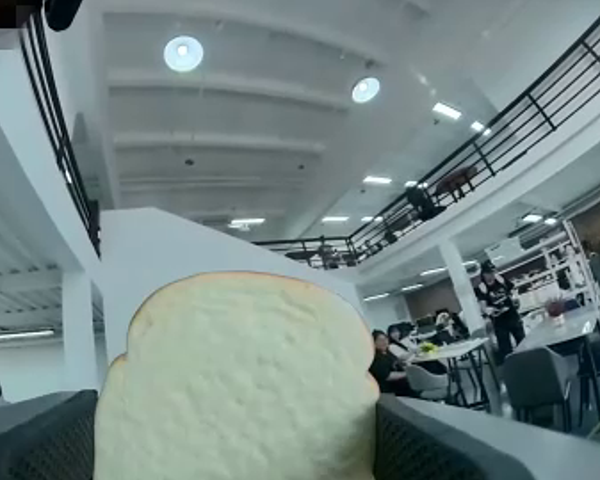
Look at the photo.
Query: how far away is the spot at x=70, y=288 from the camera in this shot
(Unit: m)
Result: 1.86 metres
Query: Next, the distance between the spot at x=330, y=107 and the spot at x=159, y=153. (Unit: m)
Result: 4.29 metres
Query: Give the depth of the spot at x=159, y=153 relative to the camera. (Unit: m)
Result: 5.59 metres
